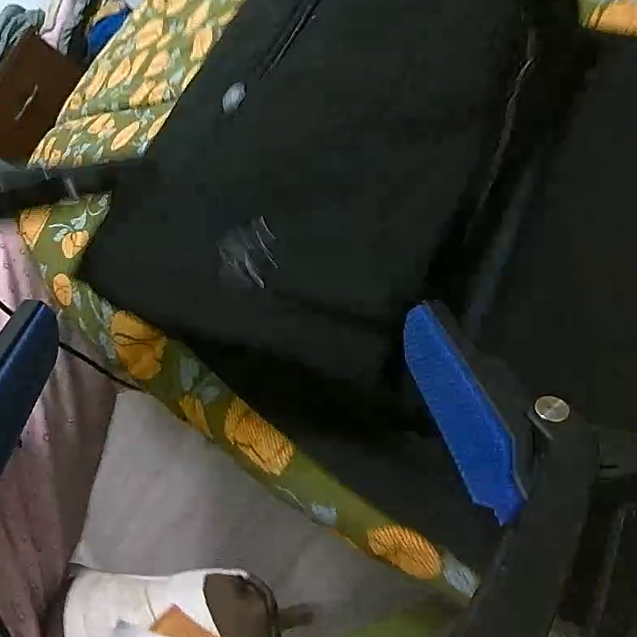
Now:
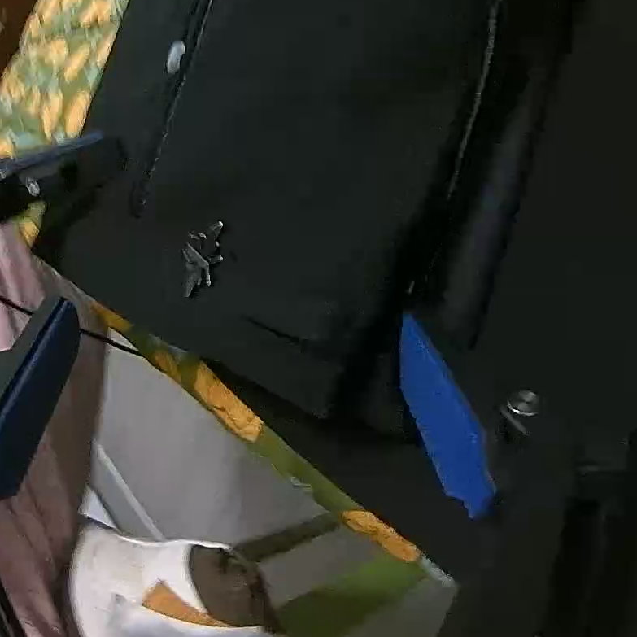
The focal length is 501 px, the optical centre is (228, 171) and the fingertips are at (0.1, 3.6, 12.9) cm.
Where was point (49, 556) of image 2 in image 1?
[39, 586]
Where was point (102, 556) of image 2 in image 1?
[103, 588]
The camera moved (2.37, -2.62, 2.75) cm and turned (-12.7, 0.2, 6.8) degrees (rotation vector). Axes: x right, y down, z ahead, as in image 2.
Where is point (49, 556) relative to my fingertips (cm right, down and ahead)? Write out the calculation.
In image 1: (39, 586)
Lens distortion: too large to triangulate
Estimated depth ≈ 21.6 cm
Right of the camera ≈ -10.6 cm
Down from the camera ≈ 22.7 cm
Offset = (right, down, depth) − fingertips = (-10.6, 22.7, 21.6) − (0.1, 3.6, 12.9) = (-10.7, 19.1, 8.7) cm
Is that point where the fingertips would close? no
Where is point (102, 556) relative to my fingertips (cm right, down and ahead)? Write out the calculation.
In image 1: (103, 588)
Lens distortion: too large to triangulate
Estimated depth ≈ 19.9 cm
Right of the camera ≈ -6.6 cm
Down from the camera ≈ 20.2 cm
Offset = (right, down, depth) − fingertips = (-6.6, 20.2, 19.9) − (0.1, 3.6, 12.9) = (-6.7, 16.6, 7.0) cm
Is that point where the fingertips would close? no
